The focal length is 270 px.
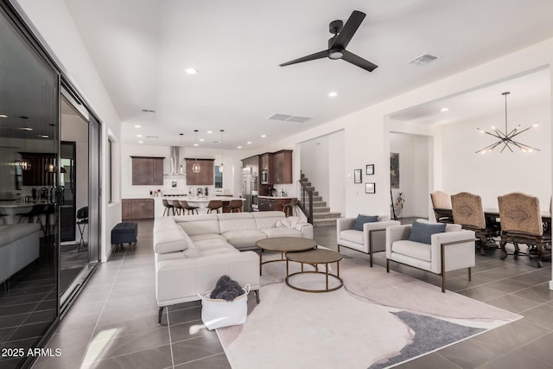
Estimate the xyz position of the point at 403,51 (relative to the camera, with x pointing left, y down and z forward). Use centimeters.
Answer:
(-170, -178, 363)

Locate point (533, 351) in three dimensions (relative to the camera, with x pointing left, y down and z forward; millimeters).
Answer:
(-2011, 1305, 2127)

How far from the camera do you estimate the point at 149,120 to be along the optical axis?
7.21m

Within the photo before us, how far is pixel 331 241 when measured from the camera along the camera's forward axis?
6324 mm

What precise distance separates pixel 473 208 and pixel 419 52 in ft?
10.8

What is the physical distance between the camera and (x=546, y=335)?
2.34 m

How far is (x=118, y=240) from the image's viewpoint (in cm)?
533

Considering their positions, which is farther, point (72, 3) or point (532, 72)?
point (532, 72)

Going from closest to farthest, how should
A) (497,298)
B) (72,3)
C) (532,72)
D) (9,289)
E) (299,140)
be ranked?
(9,289)
(72,3)
(497,298)
(532,72)
(299,140)

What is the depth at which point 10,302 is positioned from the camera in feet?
6.22

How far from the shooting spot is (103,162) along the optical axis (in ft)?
15.2

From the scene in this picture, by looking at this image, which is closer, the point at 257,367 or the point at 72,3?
the point at 257,367

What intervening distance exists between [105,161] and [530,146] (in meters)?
9.10

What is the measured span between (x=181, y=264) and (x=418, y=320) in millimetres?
2352

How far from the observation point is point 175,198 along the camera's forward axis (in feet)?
30.1

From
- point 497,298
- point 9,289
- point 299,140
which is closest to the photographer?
point 9,289

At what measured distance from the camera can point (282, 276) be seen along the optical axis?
3.86 meters

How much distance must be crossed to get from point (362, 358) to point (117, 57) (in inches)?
174

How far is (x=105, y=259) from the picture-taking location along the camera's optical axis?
4.69m

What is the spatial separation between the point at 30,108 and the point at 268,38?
2436 millimetres

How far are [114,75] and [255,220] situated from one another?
11.3 feet

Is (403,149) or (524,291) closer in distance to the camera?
(524,291)

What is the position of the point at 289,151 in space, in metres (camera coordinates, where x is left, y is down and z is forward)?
(-0.44, -1.16, 9.56)
